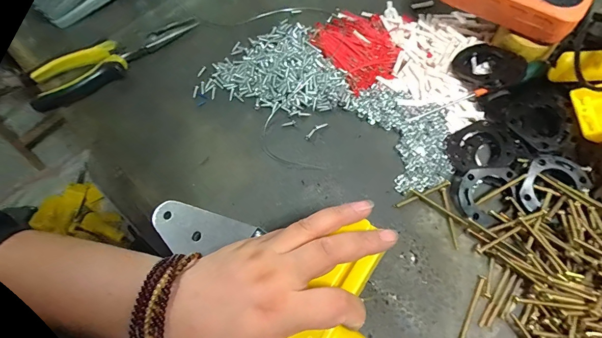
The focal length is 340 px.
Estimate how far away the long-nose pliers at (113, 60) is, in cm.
37.4
